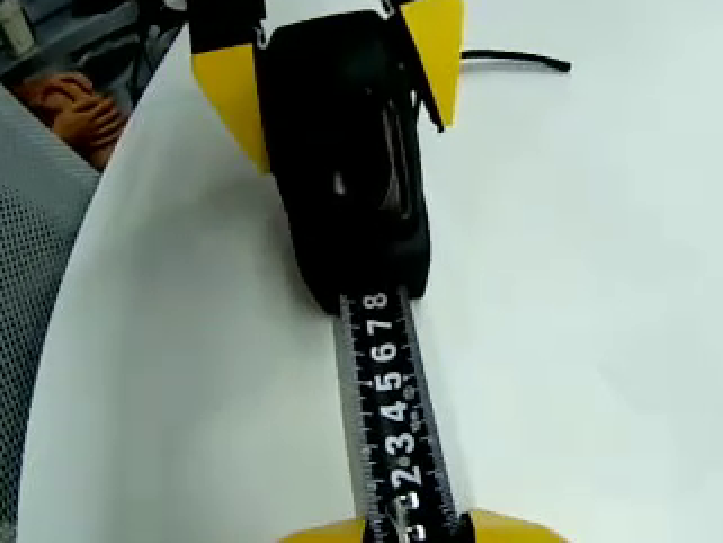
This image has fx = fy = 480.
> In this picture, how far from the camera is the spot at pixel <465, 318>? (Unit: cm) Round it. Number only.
16
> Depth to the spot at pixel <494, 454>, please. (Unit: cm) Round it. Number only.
13
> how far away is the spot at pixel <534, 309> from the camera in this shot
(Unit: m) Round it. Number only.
0.16
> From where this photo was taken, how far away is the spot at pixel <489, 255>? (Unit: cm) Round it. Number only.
18
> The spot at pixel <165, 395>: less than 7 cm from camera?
Nope
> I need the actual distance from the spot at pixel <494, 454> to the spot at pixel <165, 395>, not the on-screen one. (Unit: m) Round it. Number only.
0.12
